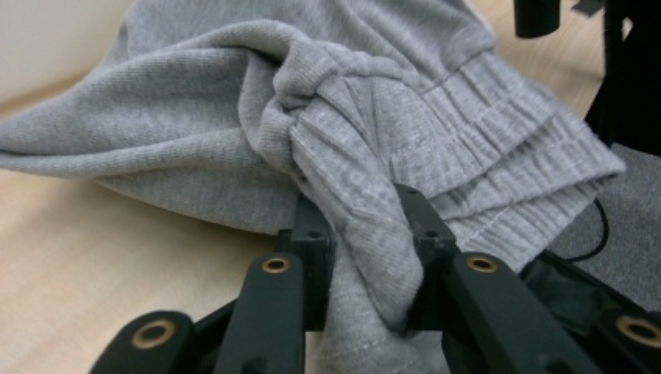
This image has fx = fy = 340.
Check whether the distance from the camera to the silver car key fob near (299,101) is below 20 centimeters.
not found
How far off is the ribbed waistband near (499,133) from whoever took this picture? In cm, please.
approximately 13.8 centimeters
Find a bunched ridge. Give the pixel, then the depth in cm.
(365,234), 7.8 centimeters
